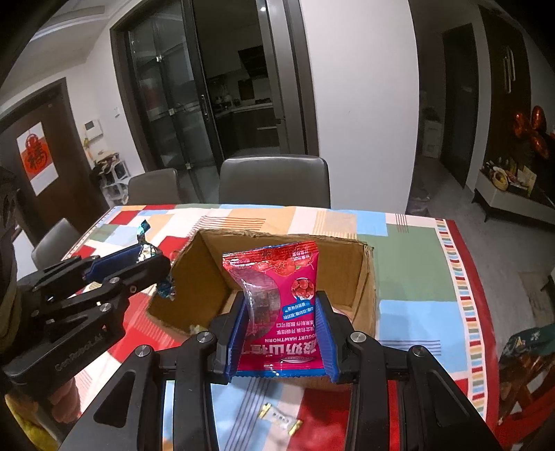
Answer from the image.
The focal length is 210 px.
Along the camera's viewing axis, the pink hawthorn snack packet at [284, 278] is 5 inches out.
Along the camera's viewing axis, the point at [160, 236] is 22 inches out.
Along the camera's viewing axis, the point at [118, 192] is 64 inches out.
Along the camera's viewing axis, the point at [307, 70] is 34 inches out.
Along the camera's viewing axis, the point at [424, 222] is 18 inches out.
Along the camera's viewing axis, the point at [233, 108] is 117 inches out.
